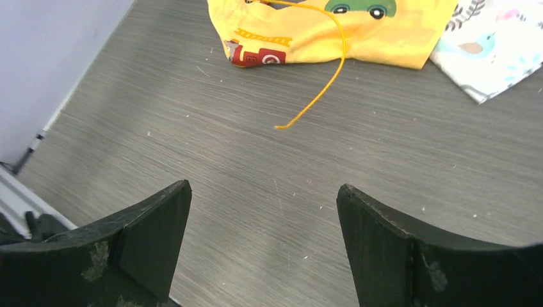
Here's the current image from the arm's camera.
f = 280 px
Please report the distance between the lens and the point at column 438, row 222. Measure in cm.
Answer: It's about 27.5 cm away.
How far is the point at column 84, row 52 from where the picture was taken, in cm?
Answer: The camera is 59.3 cm from the point at column 84, row 52.
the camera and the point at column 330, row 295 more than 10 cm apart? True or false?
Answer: true
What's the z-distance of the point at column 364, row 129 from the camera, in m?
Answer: Estimated at 0.329 m.
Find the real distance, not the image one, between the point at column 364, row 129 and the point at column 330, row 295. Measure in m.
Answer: Straight line: 0.188 m.
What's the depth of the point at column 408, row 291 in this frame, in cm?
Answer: Depth: 7.6 cm.
